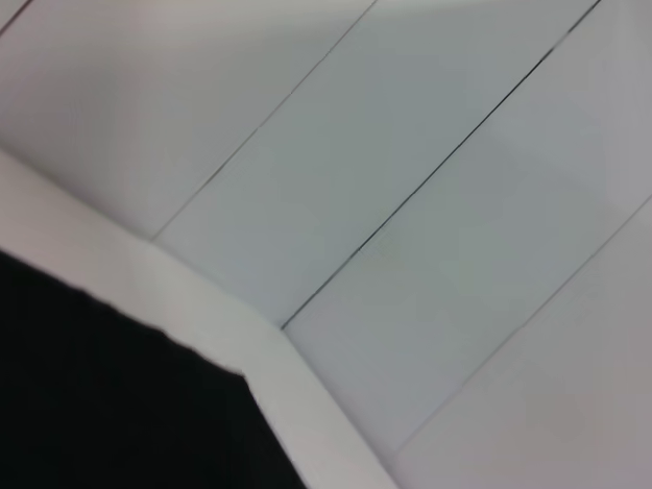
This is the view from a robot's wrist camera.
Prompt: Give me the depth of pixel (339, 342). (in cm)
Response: Approximately 129.1 cm.

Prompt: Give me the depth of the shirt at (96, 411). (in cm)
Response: Approximately 51.3 cm.

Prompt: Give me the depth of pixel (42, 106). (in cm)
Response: Approximately 88.4 cm.

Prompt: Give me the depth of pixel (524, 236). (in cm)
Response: Approximately 117.7 cm.

